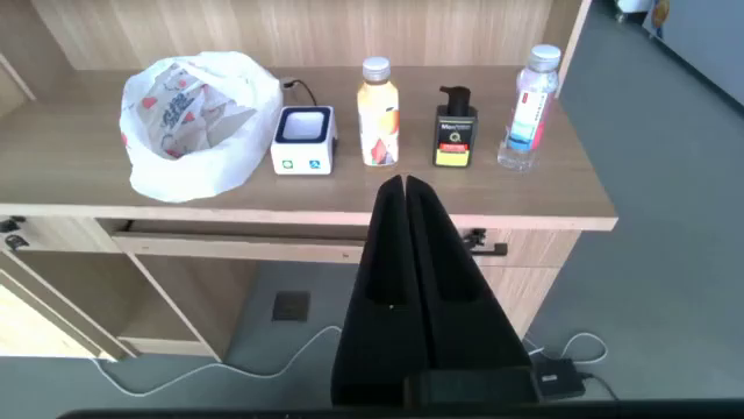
The breadth of the bag @ <202, 99> is about 25.5 cm.
